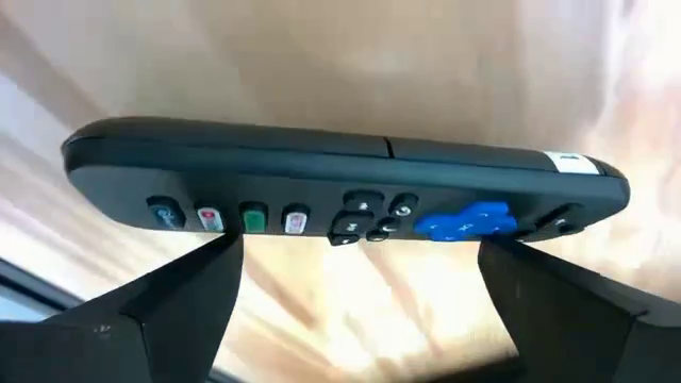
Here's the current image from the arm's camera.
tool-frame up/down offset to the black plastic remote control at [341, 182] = 3.3 centimetres up
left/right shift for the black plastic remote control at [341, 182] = 1.0 centimetres left
